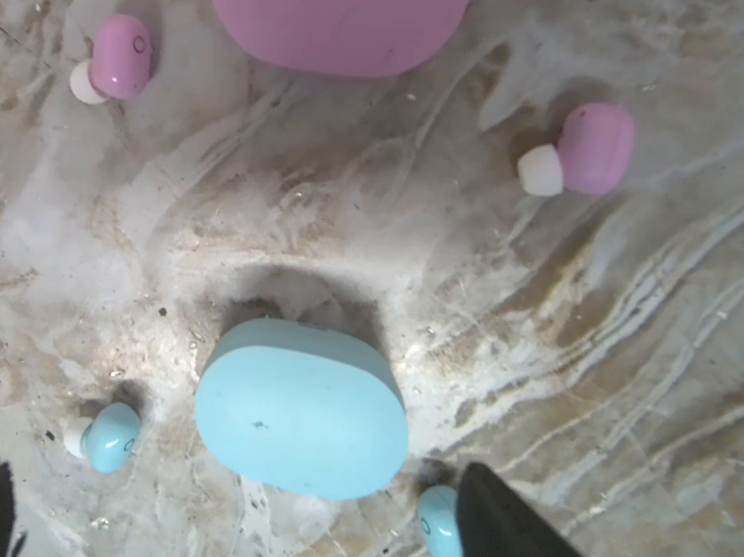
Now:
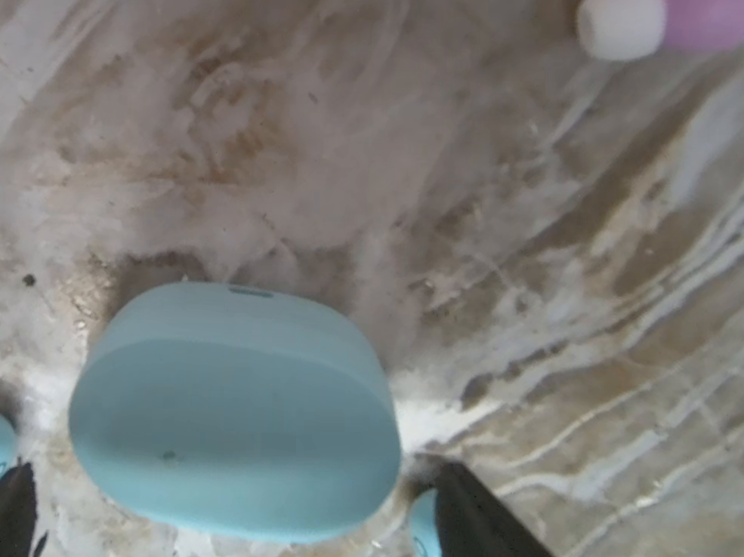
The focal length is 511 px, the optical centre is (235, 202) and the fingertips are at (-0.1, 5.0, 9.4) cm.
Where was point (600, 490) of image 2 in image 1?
[561, 497]
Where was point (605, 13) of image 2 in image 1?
[529, 168]
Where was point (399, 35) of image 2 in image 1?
[409, 171]
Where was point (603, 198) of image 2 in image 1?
[544, 279]
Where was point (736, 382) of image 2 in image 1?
[650, 416]
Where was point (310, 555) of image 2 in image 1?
[344, 539]
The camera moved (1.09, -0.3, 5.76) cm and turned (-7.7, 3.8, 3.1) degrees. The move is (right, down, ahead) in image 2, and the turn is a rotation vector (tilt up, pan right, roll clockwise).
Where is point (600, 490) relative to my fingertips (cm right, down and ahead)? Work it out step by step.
Same point in image 1: (561, 497)
Lens distortion: small
With the camera's turn undone = (561, 497) rotated by (7.7, -3.8, -3.1) degrees = (509, 388)
Disparity in y = 388 - 490 = -102 px
Pixels from centre = 388 - 202 = 186 px
Depth = (focal length * move down - pixels from centre * move ahead) / disparity = (511 * (-0.3) - 186 * 5.76) / (-102) = (-153.3 - 1071.36) / (-102) = -1224.66 / (-102) = 12.0 cm
Right of the camera ≈ 8.6 cm
Down from the camera ≈ 6.4 cm
Offset = (right, down, depth) - fingertips = (8.6, 6.4, 12.0) - (-0.1, 5.0, 9.4) = (8.7, 1.4, 2.6) cm
Is that point where the fingertips would close? no
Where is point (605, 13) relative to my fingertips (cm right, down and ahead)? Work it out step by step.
Same point in image 1: (529, 168)
Lens distortion: small
With the camera's turn undone = (529, 168) rotated by (7.7, -3.8, -3.1) degrees = (487, 86)
Disparity in x = 487 - 605 = -118 px
Pixels from centre = 487 - 235 = 252 px
Depth = (focal length * move right - pixels from centre * move ahead) / disparity = (511 * 1.09 - 252 * 5.76) / (-118) = (556.99 - 1451.52) / (-118) = -894.53 / (-118) = 7.6 cm
Right of the camera ≈ 5.5 cm
Down from the camera ≈ -2.6 cm
Offset = (right, down, depth) - fingertips = (5.5, -2.6, 7.6) - (-0.1, 5.0, 9.4) = (5.6, -7.6, -1.8) cm
Is that point where the fingertips would close? no
